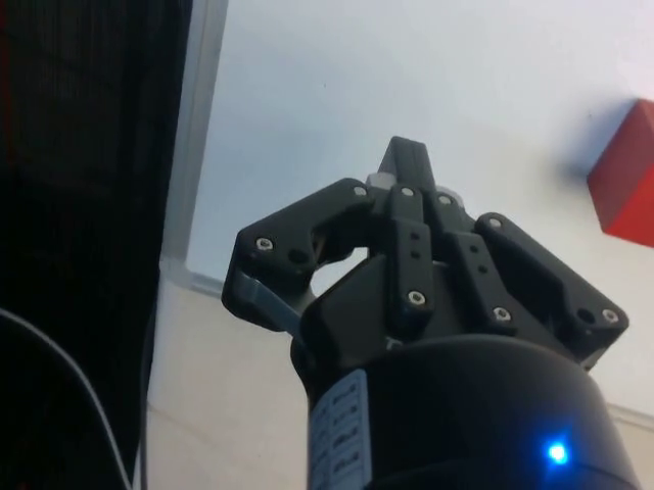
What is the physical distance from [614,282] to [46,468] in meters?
0.900

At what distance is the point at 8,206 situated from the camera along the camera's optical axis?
1360 millimetres

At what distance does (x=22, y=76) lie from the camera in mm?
1150

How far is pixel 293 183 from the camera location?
1.213ft

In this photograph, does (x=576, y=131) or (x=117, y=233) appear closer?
(x=576, y=131)

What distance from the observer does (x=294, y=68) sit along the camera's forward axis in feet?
1.057

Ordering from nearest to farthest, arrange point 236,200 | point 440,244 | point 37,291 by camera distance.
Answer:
point 440,244 < point 236,200 < point 37,291

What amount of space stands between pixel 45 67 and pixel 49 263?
50.3 cm

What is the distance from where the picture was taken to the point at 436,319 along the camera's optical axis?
0.147m

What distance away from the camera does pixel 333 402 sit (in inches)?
4.85

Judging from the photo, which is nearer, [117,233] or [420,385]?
[420,385]

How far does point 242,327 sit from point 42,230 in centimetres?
109.3

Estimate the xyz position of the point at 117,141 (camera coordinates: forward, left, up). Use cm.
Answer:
(121.1, 41.0, 22.2)

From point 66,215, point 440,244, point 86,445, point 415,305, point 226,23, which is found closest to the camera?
point 415,305

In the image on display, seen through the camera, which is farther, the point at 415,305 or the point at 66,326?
the point at 66,326

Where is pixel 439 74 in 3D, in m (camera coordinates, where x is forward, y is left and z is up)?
(0.313, -0.056, 0.091)

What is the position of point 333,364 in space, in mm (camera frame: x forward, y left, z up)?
(131, -1, -23)

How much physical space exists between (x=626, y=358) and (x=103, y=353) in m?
1.426

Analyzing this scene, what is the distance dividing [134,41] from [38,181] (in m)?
0.410

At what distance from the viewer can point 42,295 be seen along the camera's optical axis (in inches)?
59.46

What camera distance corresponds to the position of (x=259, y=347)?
1.571ft

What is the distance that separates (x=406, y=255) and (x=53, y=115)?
1.202 metres

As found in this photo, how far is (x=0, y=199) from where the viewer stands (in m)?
1.350
